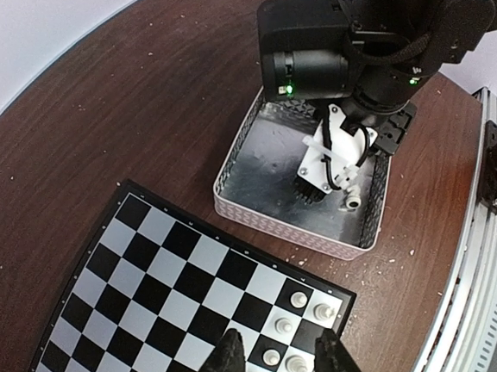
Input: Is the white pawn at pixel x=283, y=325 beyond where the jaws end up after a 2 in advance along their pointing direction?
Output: yes
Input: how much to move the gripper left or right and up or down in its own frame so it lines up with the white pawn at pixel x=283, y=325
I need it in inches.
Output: right 0.1 in, down 5.5 in
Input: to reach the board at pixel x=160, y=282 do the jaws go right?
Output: no
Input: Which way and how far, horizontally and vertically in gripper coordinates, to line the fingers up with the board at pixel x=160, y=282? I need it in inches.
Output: left 4.6 in, down 4.1 in
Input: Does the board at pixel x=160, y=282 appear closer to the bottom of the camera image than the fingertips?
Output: no
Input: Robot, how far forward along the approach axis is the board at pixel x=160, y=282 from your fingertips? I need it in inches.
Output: 5.4 in
